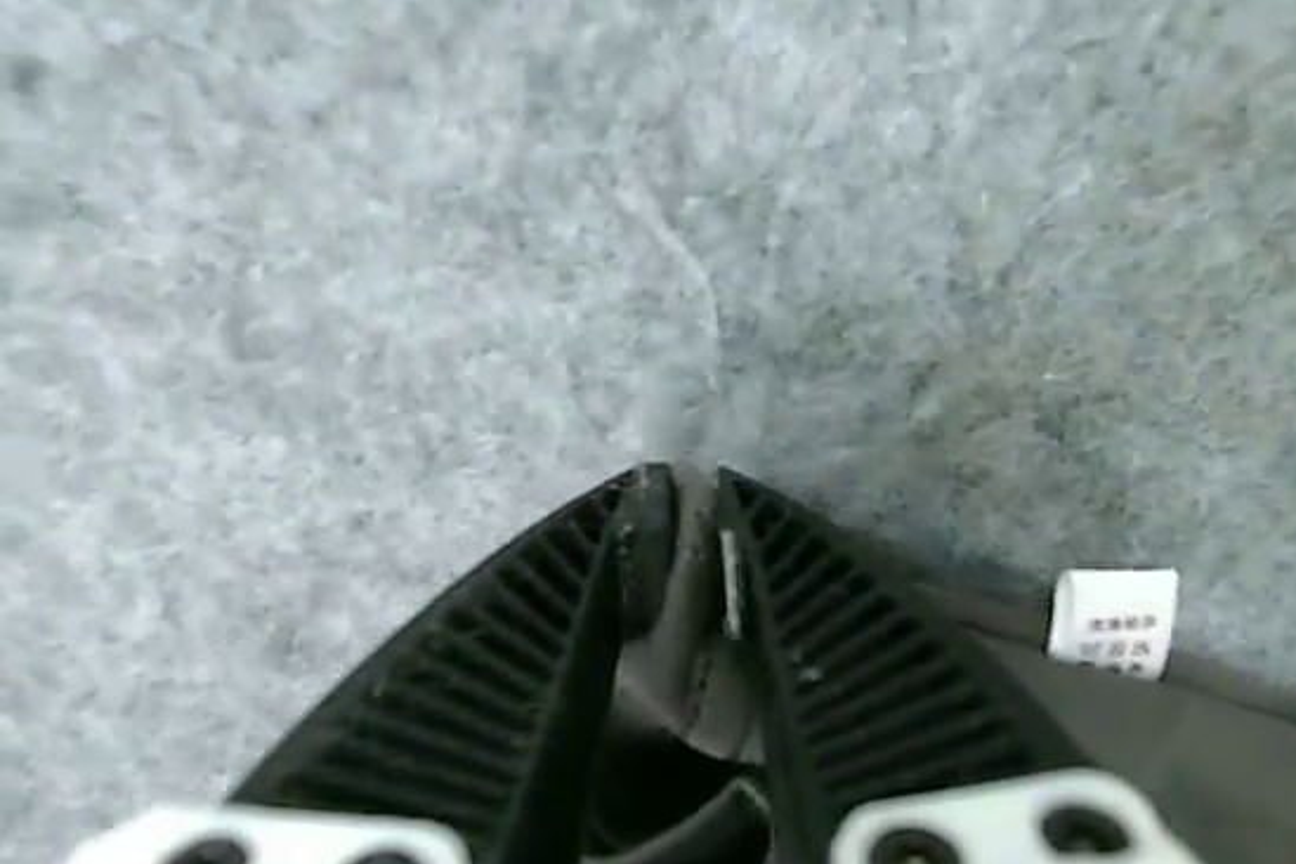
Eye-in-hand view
Side to side, the width of the white label at (1110, 624) is about 16 millimeters.
Of the dark shirt at (1275, 766) and the grey table at (711, 55), the one nearer the lens is the grey table.
